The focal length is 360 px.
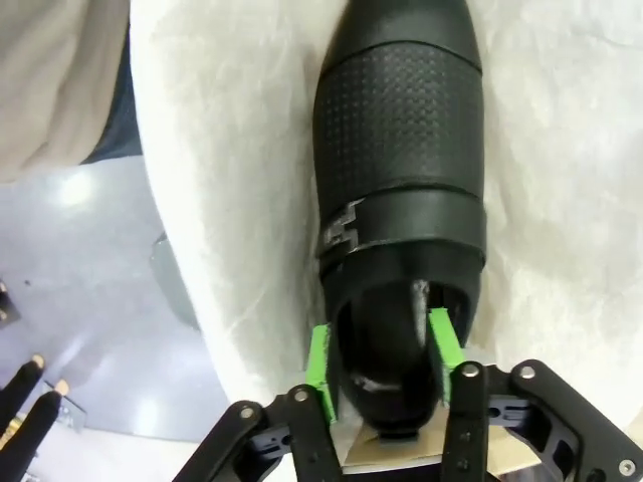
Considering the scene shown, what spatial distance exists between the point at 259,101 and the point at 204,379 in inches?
62.70

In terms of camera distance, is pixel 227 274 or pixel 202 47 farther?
pixel 227 274

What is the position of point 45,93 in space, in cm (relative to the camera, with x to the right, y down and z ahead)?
(-23.5, -13.0, 22.5)

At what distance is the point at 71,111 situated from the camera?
0.889 feet

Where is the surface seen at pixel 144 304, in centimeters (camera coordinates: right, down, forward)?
(-73.5, 23.8, 136.8)

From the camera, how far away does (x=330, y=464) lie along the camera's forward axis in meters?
0.079

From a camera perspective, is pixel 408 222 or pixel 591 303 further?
pixel 591 303

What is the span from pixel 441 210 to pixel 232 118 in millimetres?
88

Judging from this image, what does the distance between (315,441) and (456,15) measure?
19.0 cm

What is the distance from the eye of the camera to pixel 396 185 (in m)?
0.143

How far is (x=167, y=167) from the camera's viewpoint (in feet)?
0.374

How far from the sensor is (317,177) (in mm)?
172

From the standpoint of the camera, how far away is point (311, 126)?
178 millimetres

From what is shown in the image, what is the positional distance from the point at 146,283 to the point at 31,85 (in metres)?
1.241

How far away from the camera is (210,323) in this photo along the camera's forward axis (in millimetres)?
135

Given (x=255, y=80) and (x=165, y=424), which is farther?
(x=165, y=424)

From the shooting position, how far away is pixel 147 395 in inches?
62.99

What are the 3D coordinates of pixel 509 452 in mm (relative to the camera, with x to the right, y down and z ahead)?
(108, 119, 168)

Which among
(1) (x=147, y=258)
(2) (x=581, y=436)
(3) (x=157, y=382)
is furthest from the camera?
(3) (x=157, y=382)

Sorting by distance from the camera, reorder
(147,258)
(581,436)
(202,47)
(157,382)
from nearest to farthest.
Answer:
1. (581,436)
2. (202,47)
3. (147,258)
4. (157,382)

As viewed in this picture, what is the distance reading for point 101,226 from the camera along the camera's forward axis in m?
1.238

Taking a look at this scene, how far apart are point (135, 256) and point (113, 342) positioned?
0.528m

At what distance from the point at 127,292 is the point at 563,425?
1.553m
